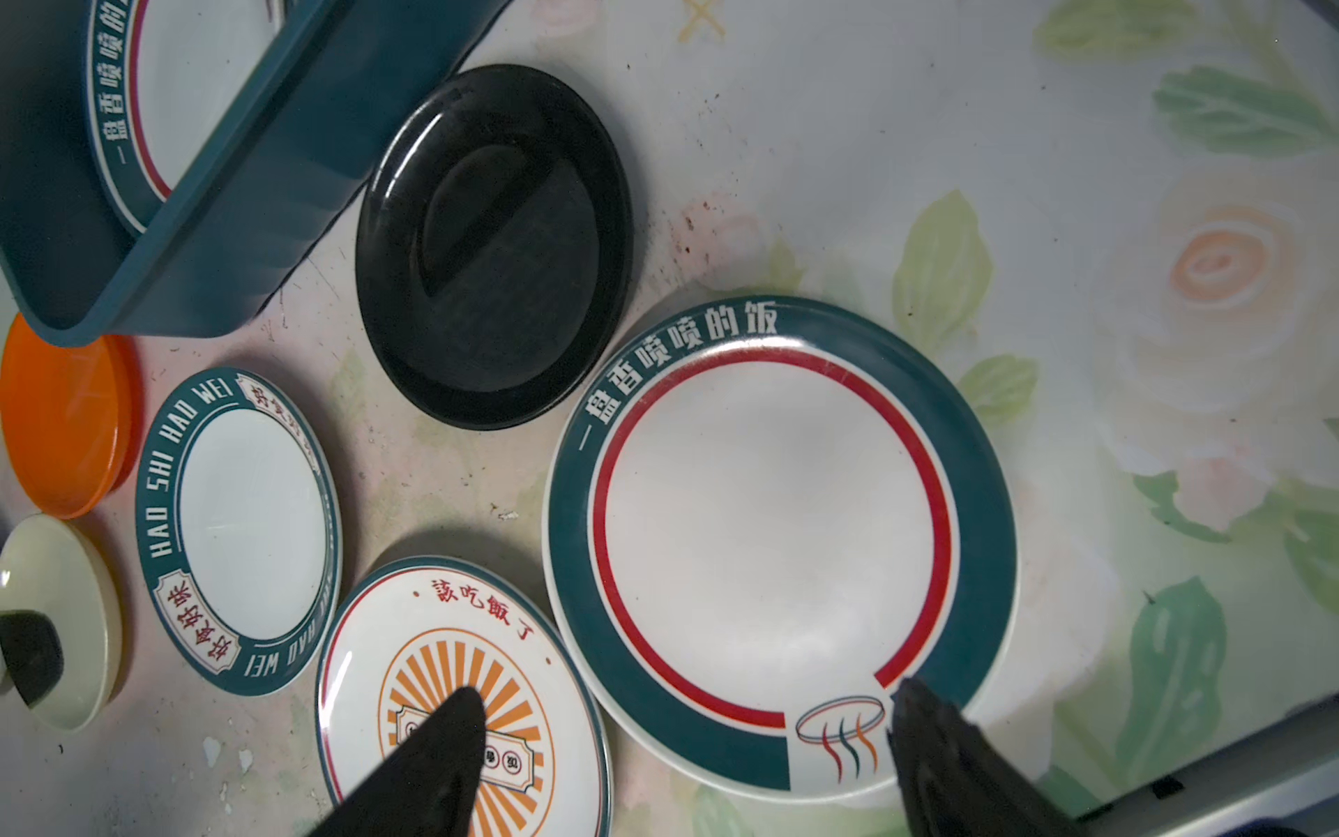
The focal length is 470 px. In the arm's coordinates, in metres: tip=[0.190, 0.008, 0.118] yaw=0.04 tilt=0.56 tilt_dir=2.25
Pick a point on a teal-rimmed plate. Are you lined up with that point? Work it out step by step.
Teal-rimmed plate: at (775, 536)
Going straight down, the gripper lands at: (768, 557)
Offset right in the picture ≈ 0.003 m
Offset up in the picture ≈ 0.008 m
Picture right, in the arm's axes = (cos(yaw), sin(yaw)) = (cos(0.04), sin(0.04)) = (0.999, 0.040)
Picture up, in the arm's axes = (-sin(yaw), cos(yaw)) = (-0.040, 0.999)
Move = offset right × picture right + offset up × picture up = 0.003 × (0.999, 0.040) + 0.008 × (-0.040, 0.999) = (0.003, 0.008) m
Target = tip + move = (0.190, 0.008) + (0.003, 0.008) = (0.193, 0.016) m
Distance to move = √(0.003² + 0.008²) = 0.009 m
Lined up (within 0.02 m)? 0.009 < 0.02, so yes
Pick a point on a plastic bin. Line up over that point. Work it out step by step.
Plastic bin: at (290, 182)
Going straight down, the gripper lands at: (768, 557)
Offset right in the picture ≈ -0.219 m
Offset up in the picture ≈ 0.162 m
Picture right, in the arm's axes = (cos(yaw), sin(yaw)) = (cos(0.04), sin(0.04)) = (0.999, 0.040)
Picture up, in the arm's axes = (-sin(yaw), cos(yaw)) = (-0.040, 0.999)
Move = offset right × picture right + offset up × picture up = -0.219 × (0.999, 0.040) + 0.162 × (-0.040, 0.999) = (-0.225, 0.153) m
Target = tip + move = (0.190, 0.008) + (-0.225, 0.153) = (-0.035, 0.161) m
Distance to move = √((-0.225)² + 0.153²) = 0.272 m
Lined up before moving (within 0.02 m)? 0.272 ≥ 0.02, so no
